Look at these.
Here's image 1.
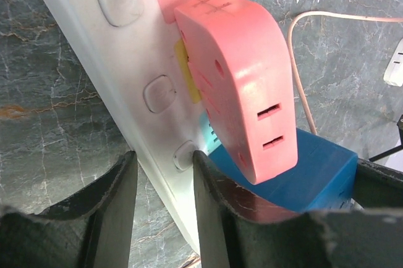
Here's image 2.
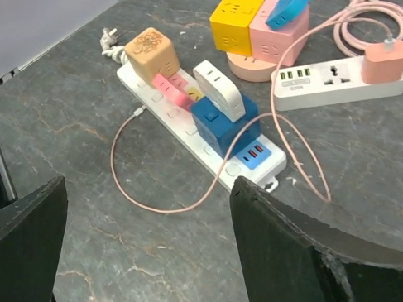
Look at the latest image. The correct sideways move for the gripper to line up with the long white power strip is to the right.
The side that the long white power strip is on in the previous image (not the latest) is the left.
